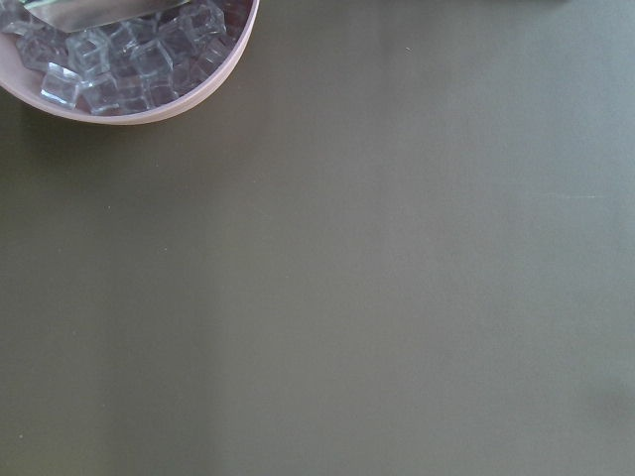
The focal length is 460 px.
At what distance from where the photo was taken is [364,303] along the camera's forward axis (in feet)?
1.295

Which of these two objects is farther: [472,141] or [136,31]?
[472,141]

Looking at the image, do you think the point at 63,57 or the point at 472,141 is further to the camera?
the point at 472,141

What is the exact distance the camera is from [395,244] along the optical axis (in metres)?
0.397

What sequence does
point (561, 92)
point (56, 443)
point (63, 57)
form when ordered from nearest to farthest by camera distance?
point (63, 57)
point (56, 443)
point (561, 92)

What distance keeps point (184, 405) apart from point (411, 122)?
0.309 m

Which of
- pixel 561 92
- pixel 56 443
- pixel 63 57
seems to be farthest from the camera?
pixel 561 92

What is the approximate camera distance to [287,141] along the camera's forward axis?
1.287ft

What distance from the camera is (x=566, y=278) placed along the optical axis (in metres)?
0.405

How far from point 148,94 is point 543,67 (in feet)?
1.097

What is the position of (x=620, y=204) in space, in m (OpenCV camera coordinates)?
(0.270, -0.028, 0.409)

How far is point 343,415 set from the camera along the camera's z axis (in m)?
0.393

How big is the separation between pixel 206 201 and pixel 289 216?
7.1 cm

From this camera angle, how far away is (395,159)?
0.398 m

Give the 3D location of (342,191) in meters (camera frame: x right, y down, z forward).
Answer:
(0.021, -0.038, 0.395)

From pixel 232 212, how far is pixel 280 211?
0.040 metres

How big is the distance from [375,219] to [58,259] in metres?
0.268

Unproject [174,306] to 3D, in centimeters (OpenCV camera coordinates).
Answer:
(-12.1, 5.9, 38.5)

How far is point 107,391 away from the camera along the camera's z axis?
0.382m

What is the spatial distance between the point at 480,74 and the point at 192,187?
0.269 m

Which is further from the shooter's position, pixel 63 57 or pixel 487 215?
pixel 487 215

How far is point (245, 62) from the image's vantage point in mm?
391

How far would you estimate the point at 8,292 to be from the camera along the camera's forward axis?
37.8cm
